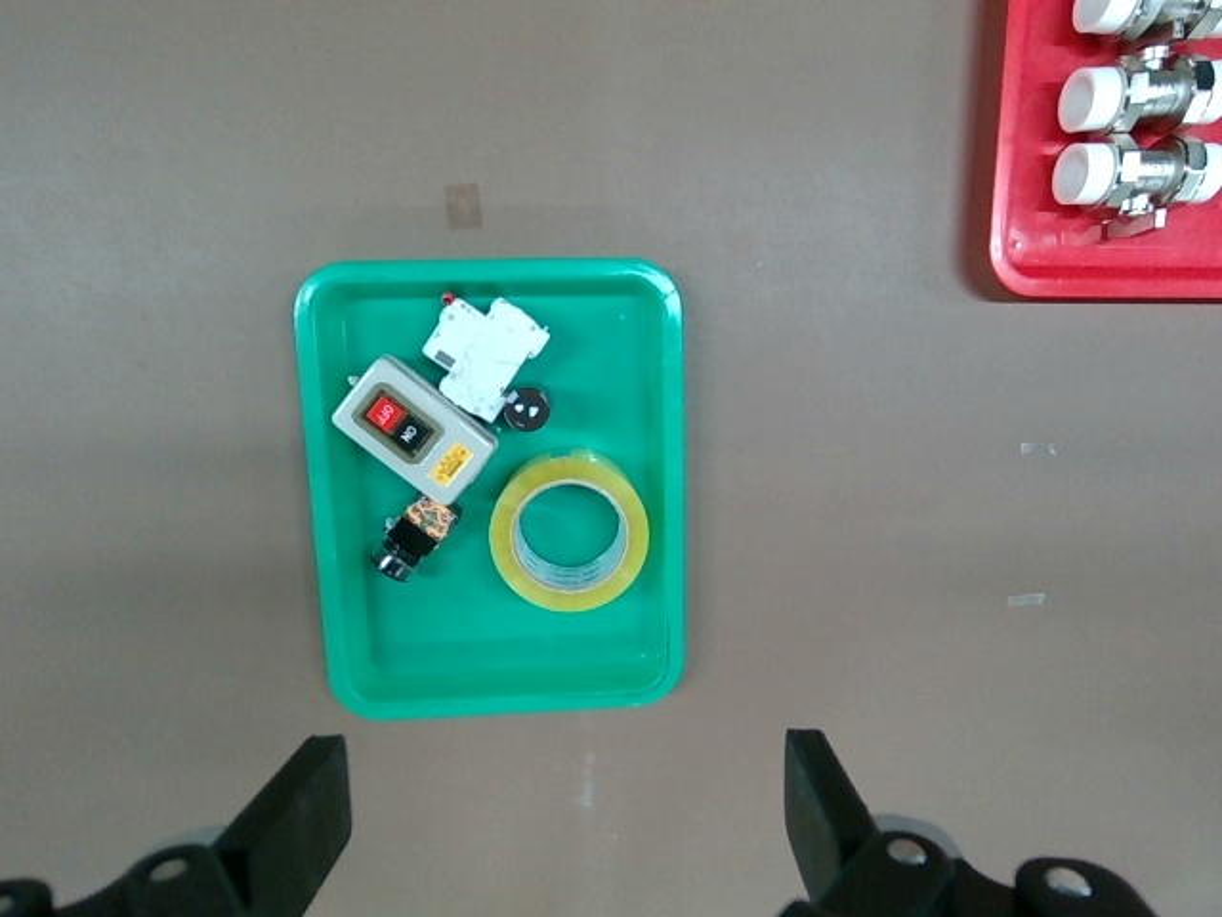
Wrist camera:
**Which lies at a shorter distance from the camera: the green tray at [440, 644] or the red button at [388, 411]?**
the red button

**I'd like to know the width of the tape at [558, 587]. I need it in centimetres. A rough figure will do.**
about 11cm

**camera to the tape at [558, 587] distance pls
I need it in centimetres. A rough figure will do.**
about 52cm

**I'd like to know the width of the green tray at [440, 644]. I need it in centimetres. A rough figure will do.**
about 26cm

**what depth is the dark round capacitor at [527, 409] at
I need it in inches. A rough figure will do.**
about 19in

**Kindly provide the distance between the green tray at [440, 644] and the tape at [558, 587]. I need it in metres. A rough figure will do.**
about 0.12m

